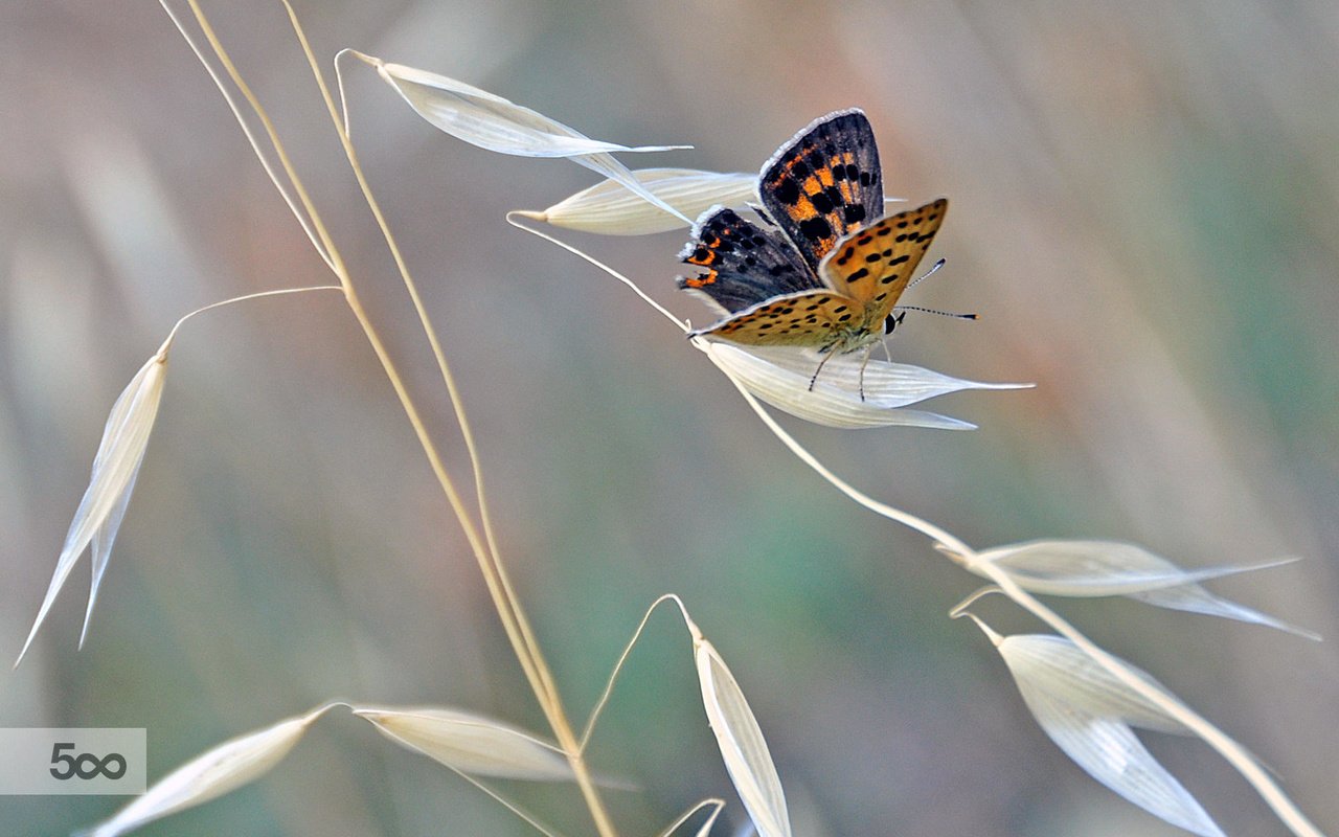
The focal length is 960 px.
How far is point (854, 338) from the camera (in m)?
0.079
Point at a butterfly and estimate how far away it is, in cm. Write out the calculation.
Position in the image: (813, 248)
Edges: (722, 339), (880, 173)
Span in the image = √((880 - 722)² + (339 - 173)²) = 229 px
Physical span ≈ 1.8 cm
Distance = focal length × physical span / span in the image = 960 × 1.8 / 229 = 7.5 cm
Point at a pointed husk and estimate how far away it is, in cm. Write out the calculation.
Position in the image: (1127, 578)
Edges: (981, 550), (1319, 636)
Span in the image = √((1319 - 981)² + (636 - 550)²) = 349 px
Physical span ≈ 2.3 cm
Distance = focal length × physical span / span in the image = 960 × 2.3 / 349 = 6.3 cm
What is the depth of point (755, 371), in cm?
7.8
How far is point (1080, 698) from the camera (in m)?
0.071
